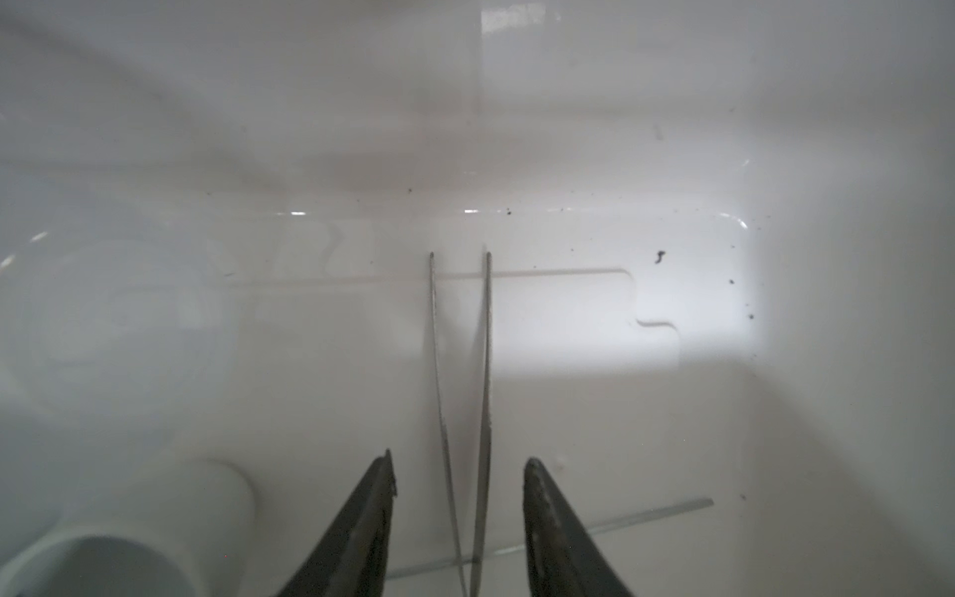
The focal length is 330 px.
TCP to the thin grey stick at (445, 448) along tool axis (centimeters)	2.0
